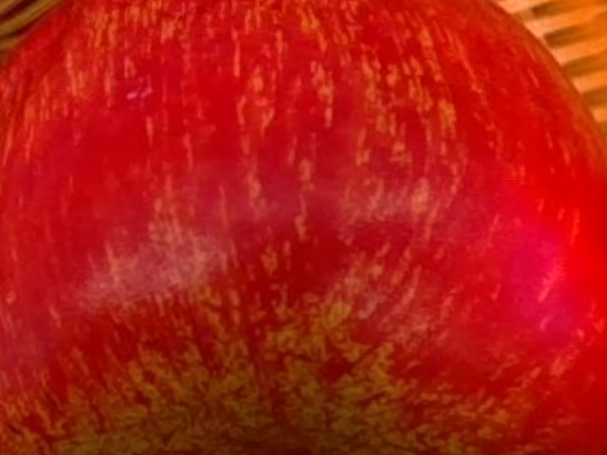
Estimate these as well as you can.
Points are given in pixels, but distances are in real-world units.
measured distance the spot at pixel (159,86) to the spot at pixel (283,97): 10 millimeters.
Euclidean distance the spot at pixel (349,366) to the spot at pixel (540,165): 22 millimeters.
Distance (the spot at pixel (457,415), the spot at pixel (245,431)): 16 millimeters.
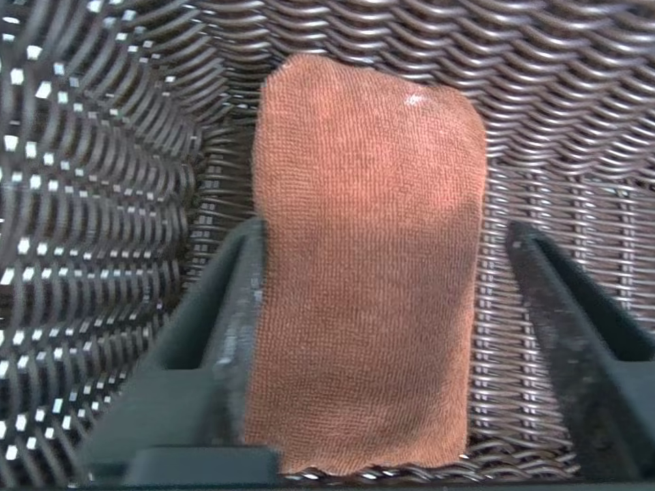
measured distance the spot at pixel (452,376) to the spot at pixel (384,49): 111 millimeters.
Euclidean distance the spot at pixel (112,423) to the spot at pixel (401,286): 84 millimeters.
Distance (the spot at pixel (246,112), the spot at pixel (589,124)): 143 millimeters.
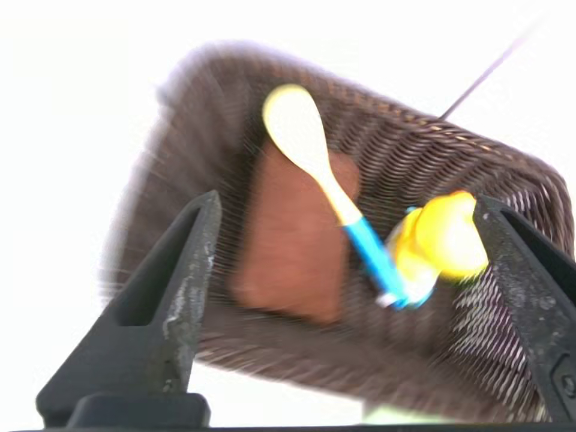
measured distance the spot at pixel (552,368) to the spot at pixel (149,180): 228 millimeters.
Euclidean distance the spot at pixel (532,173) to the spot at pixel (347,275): 171 millimeters.
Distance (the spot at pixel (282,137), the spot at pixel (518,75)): 167 millimeters.
